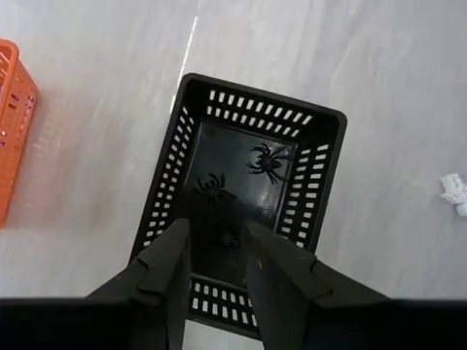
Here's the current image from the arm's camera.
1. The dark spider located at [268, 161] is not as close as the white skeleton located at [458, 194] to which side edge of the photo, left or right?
Right
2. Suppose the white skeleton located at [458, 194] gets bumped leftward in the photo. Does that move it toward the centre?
Yes
